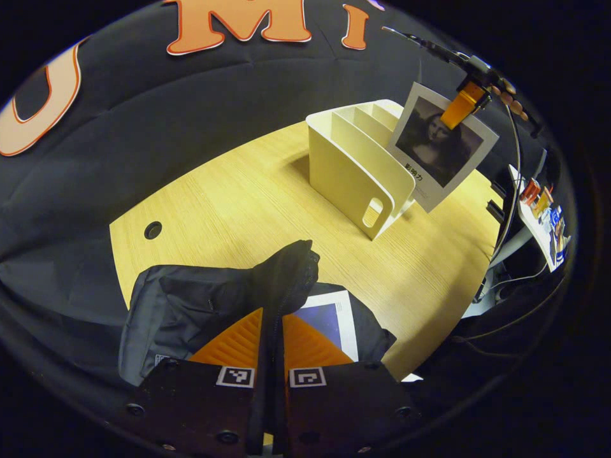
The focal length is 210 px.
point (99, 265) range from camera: 39 centimetres
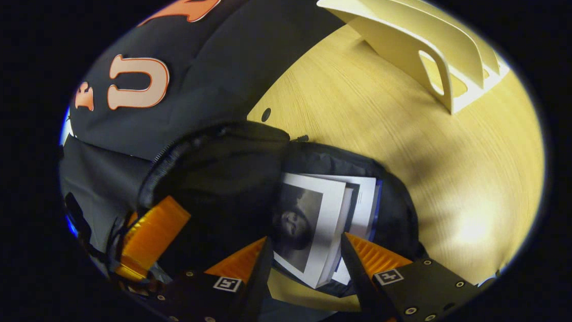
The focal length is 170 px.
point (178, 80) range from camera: 40 centimetres
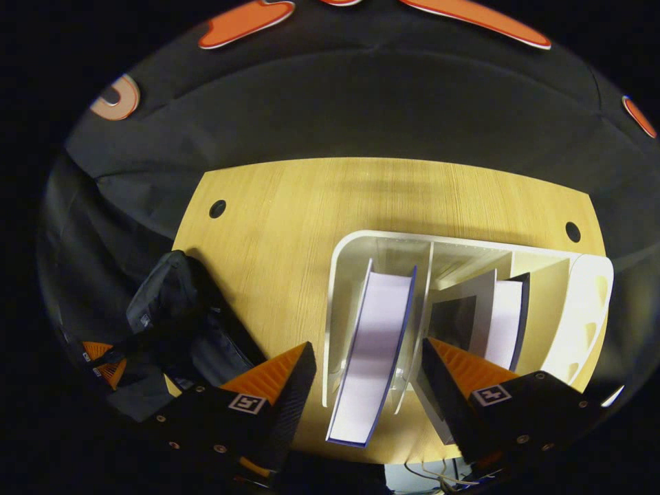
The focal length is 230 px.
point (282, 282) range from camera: 41 centimetres
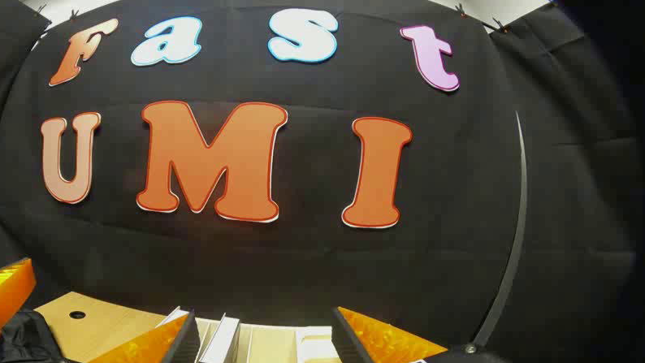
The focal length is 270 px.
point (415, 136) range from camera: 63 centimetres
